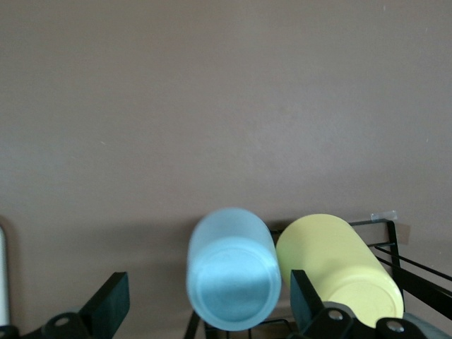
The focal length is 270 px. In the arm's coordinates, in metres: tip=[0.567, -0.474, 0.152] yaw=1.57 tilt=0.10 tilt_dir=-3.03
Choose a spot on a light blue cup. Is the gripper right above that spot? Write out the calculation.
Light blue cup: at (233, 270)
Spot straight below the gripper: (212, 271)
Error right in the picture ≈ 0.013 m
Error up in the picture ≈ 0.000 m
Picture right, in the arm's axes = (cos(yaw), sin(yaw)) = (cos(1.57), sin(1.57)) = (0.001, 1.000)
Picture up, in the arm's axes = (-sin(yaw), cos(yaw)) = (-1.000, 0.001)
Move = error right * picture right + error up * picture up = 0.013 * (0.001, 1.000) + 0.000 * (-1.000, 0.001) = (0.000, 0.013) m
Goal = tip + move = (0.567, -0.474) + (0.000, 0.013) = (0.567, -0.461) m
Length of the move = sqrt(0.000^2 + 0.013^2) = 0.013 m
Lined up (within 0.02 m)? 0.013 < 0.02, so yes
